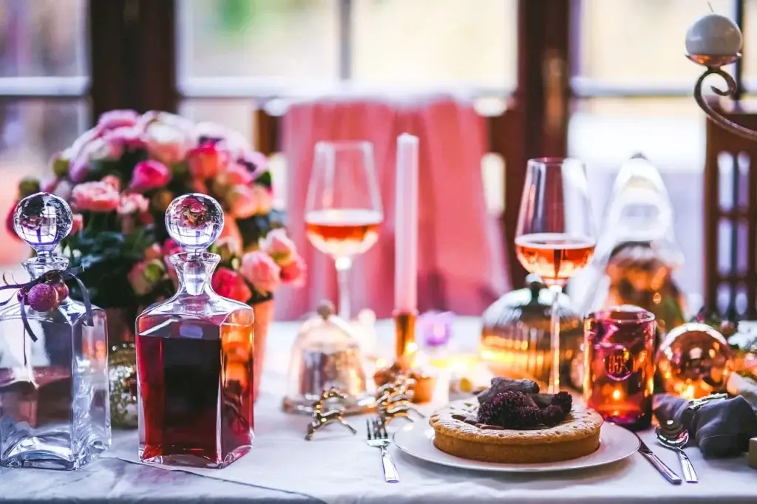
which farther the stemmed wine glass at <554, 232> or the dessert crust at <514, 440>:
The stemmed wine glass.
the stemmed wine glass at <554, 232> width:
0.08 m.
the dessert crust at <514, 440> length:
0.14 m.
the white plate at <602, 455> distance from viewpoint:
1.39 m.
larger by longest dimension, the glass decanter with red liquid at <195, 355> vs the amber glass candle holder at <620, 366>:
The glass decanter with red liquid.
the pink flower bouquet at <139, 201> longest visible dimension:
0.30 m.
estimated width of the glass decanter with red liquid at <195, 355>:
0.10 m.
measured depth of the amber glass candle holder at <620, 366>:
1.50 m.
